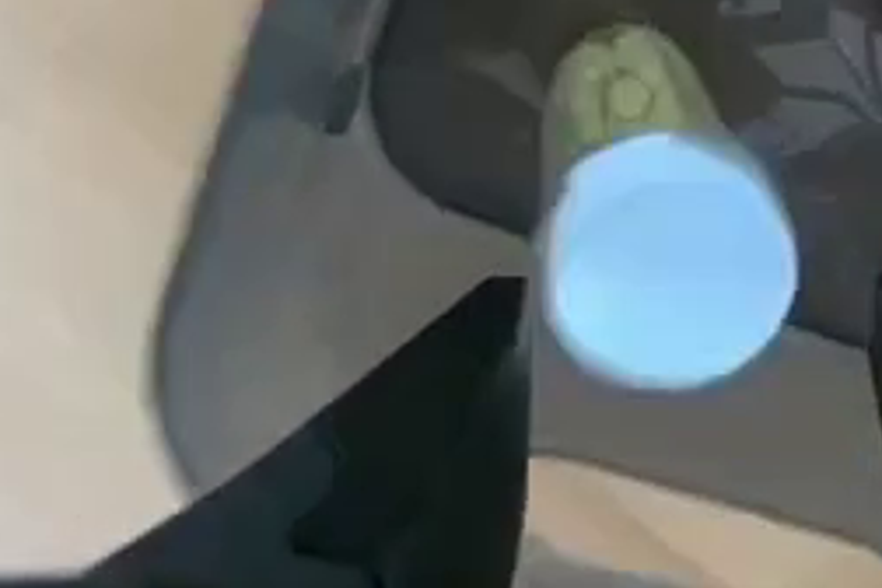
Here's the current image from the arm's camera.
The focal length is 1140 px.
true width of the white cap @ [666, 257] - 2.5 centimeters.
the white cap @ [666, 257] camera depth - 10.9 centimeters.
